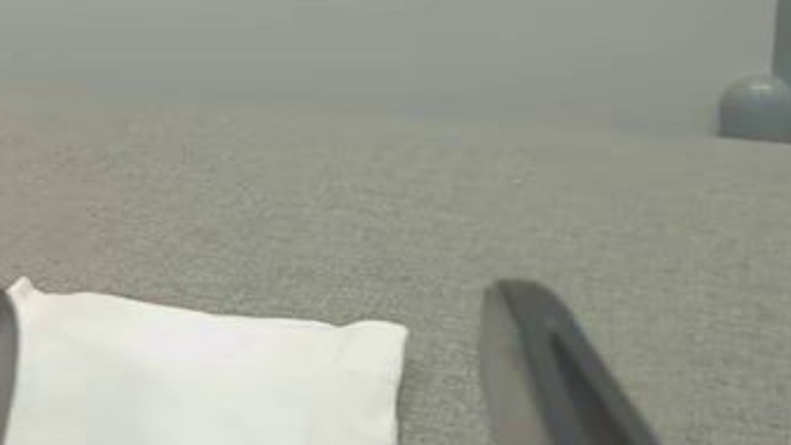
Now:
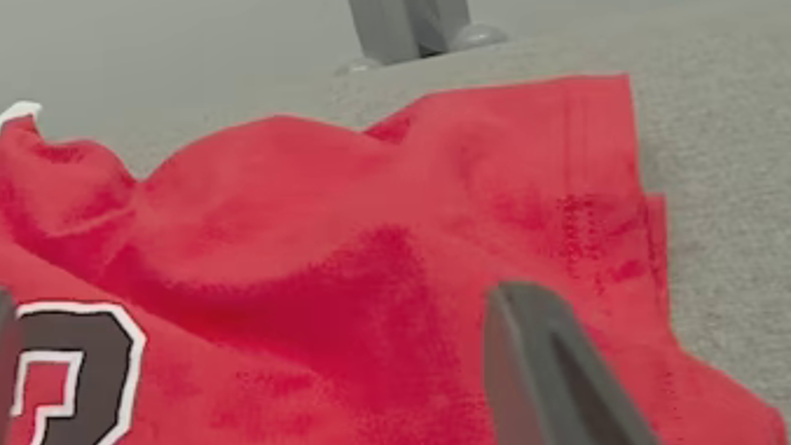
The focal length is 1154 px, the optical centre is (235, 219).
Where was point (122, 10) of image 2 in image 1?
out of view
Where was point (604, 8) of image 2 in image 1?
out of view
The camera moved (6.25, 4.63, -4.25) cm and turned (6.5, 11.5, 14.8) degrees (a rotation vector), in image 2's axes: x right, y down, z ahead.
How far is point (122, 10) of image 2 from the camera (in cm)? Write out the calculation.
Match in image 1: out of view, so can't triangulate
Depth ≈ 72.3 cm
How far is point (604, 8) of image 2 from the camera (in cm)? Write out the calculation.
Match in image 1: out of view, so can't triangulate
Depth ≈ 70.3 cm
